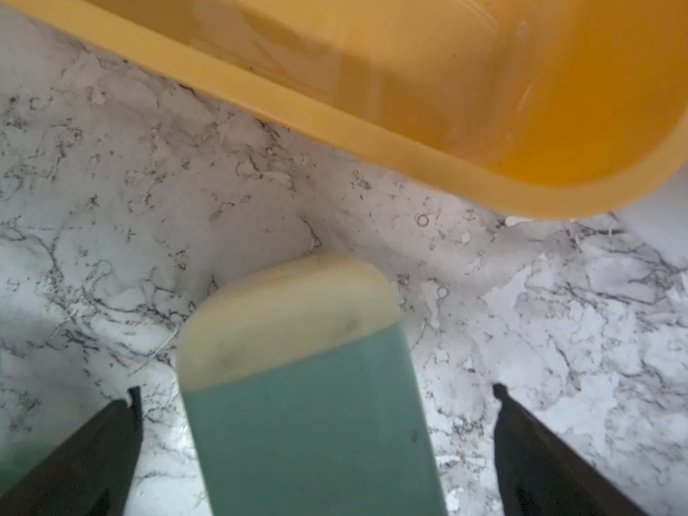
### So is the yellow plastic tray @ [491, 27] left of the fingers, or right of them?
I'd say right.

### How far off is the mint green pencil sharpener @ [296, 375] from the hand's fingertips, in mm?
That's about 26 millimetres.

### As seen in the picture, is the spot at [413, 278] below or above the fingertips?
In the picture, the spot at [413, 278] is above the fingertips.

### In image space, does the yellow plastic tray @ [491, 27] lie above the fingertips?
Yes.

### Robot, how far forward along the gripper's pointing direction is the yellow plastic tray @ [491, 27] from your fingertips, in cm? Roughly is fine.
12 centimetres along the approach axis.

